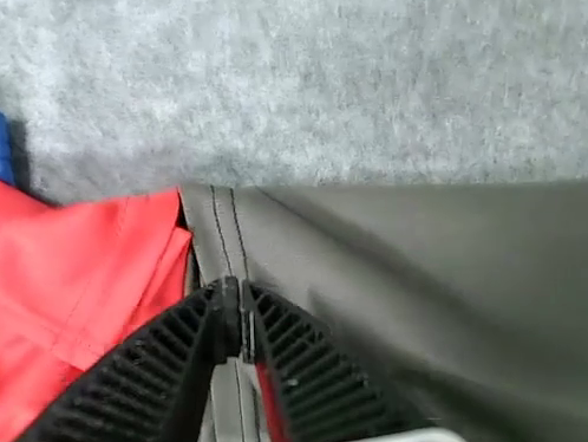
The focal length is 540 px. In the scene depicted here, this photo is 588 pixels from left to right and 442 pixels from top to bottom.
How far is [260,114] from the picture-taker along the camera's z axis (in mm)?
188

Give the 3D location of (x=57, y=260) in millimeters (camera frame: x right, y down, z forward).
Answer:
(-75, 13, 167)

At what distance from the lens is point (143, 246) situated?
0.169 meters

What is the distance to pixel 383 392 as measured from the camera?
0.091 meters

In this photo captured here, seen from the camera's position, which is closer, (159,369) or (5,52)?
(159,369)

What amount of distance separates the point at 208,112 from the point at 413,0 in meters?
0.079

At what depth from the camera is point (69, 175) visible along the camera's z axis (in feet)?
0.648

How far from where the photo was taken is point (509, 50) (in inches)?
7.21

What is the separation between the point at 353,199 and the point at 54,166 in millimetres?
111

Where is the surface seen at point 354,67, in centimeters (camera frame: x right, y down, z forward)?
(2.1, -5.2, 18.4)

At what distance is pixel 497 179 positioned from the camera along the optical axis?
0.629 feet

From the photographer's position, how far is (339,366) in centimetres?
9.6

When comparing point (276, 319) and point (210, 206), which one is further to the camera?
point (210, 206)

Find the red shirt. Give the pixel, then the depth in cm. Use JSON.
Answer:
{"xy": [14, 271], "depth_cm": 16.6}

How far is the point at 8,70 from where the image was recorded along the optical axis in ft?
0.619

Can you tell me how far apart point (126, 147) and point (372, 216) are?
0.093 meters

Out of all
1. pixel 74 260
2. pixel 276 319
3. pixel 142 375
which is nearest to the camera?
pixel 142 375

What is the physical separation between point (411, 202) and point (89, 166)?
0.388ft
